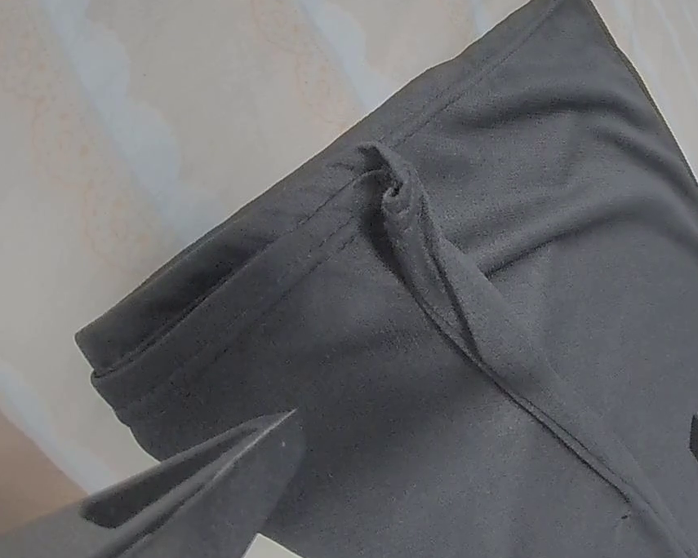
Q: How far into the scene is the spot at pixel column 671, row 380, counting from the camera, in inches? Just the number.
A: 8.0
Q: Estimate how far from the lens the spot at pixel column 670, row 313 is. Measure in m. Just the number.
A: 0.207
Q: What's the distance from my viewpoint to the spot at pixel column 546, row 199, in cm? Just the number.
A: 17.0
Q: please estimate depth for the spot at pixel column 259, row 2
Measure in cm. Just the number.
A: 13.2
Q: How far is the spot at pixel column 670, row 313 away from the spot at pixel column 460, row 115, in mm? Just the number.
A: 180
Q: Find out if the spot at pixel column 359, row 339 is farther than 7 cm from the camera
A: Yes.
